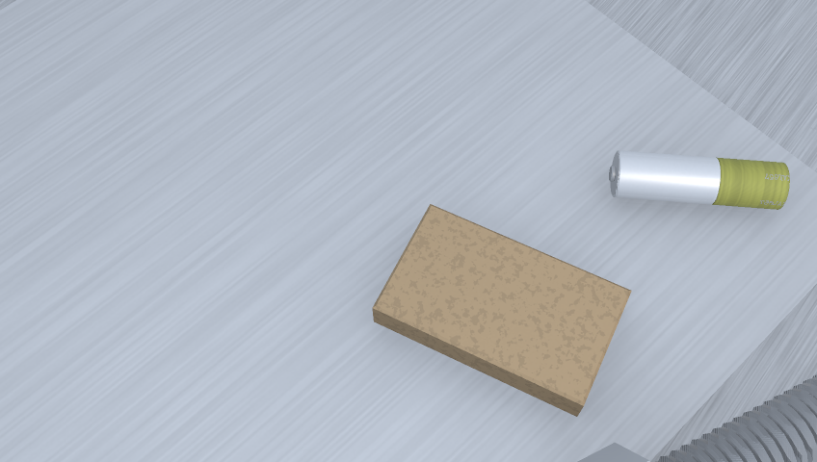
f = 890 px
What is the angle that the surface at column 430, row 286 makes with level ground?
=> 0°
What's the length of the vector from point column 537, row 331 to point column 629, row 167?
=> 59 millimeters
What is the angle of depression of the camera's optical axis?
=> 63°
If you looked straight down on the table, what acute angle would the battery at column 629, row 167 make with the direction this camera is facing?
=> 84°
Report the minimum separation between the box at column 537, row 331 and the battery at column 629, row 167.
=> 30 millimeters
